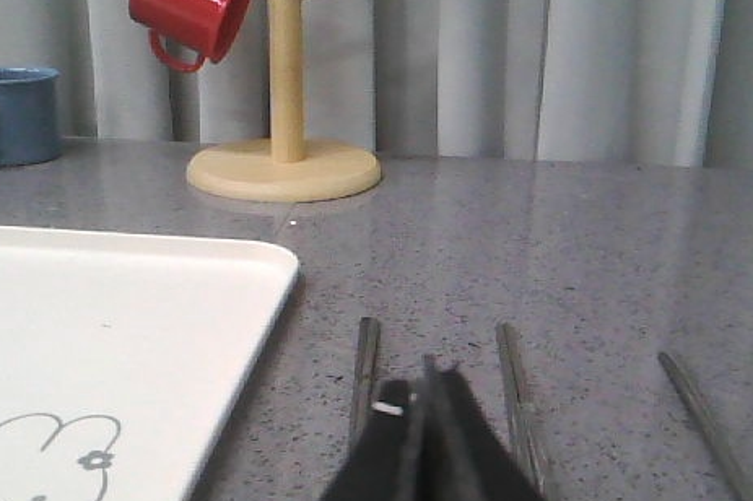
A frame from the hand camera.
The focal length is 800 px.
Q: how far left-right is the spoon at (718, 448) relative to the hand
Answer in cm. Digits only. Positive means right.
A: +11.0
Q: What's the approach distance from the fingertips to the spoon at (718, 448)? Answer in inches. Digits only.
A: 6.1
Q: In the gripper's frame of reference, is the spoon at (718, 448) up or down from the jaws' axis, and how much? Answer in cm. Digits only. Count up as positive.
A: -11.5
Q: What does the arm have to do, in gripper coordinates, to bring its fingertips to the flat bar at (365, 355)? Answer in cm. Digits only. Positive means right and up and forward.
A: [-2.5, -11.3, +21.7]
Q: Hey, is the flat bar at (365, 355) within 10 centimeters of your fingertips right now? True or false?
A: False
